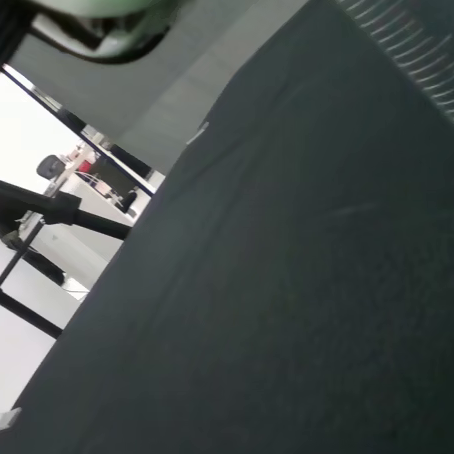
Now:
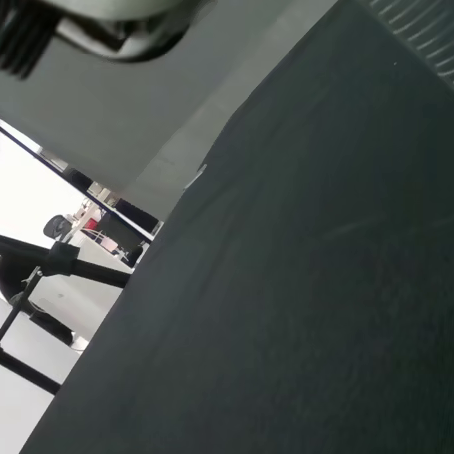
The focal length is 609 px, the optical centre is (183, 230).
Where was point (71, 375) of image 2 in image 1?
[72, 321]
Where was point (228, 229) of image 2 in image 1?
[230, 196]
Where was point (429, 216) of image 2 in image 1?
[420, 212]
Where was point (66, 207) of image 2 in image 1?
[60, 148]
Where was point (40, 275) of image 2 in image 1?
[43, 223]
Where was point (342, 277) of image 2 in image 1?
[338, 259]
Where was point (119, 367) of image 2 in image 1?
[121, 319]
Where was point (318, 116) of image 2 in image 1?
[323, 91]
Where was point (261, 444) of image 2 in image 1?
[258, 402]
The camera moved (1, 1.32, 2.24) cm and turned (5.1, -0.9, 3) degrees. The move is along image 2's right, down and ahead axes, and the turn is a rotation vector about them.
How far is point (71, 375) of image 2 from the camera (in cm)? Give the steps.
Match in image 1: (72, 321)
Lens distortion: small
Corrected for the turn = (72, 321) rotated by (-5.1, 0.9, -3) degrees = (86, 383)
Parallax in x = 86 - 71 = 15 px
Pixels from centre = 86 - 183 = -97 px
Depth = (focal length * move right - pixels from centre * move ahead) / parallax = (609 * 1 - (-97) * 2.24) / 15 = (609 - (-217.28)) / 15 = 826.28 / 15 = 55.1 cm
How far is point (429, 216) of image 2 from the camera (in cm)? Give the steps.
Match in image 1: (420, 212)
Lens distortion: small
Corrected for the turn = (420, 212) rotated by (-5.1, 0.9, -3) degrees = (431, 254)
Parallax in y = 254 - 216 = 38 px
Pixels from centre = 254 - 230 = 24 px
Depth = (focal length * move down - pixels from centre * move ahead) / parallax = (609 * 1.32 - 24 * 2.24) / 38 = (803.88 - 53.76) / 38 = 750.12 / 38 = 19.7 cm
